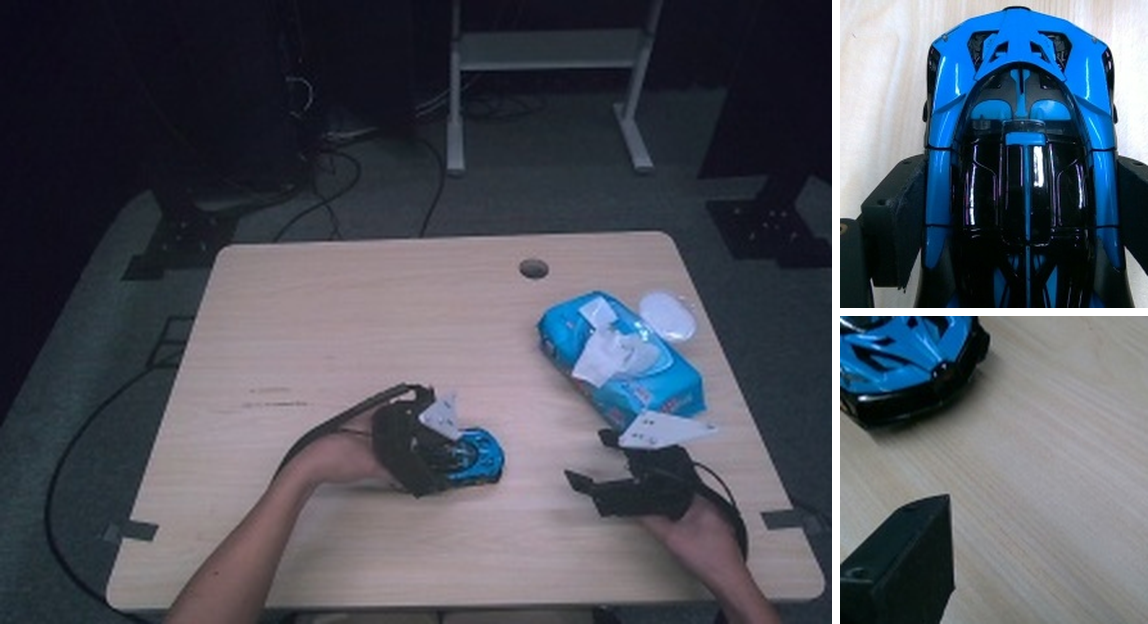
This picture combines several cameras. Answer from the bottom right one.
Q: Measure how far the car at pixel (869, 319) and pixel (1043, 566) are from each other. (Unit: millimeters)
A: 121
Q: What distance is pixel (914, 402) from the camera at? (Unit: millimeters)
A: 174
Q: What's the depth of the car at pixel (869, 319) in this frame? (Unit: millimeters)
A: 184
